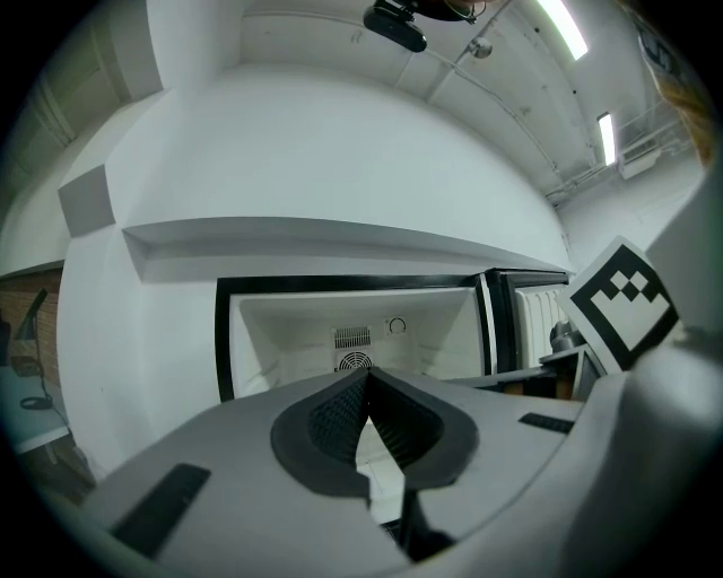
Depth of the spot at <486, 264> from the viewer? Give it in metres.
0.931 metres
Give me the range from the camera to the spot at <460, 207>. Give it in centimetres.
69.9 centimetres
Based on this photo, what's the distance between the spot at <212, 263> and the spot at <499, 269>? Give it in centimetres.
76.0 centimetres
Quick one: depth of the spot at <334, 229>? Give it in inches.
20.8 inches
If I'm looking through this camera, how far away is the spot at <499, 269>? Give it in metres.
0.236 metres
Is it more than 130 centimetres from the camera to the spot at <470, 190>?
no
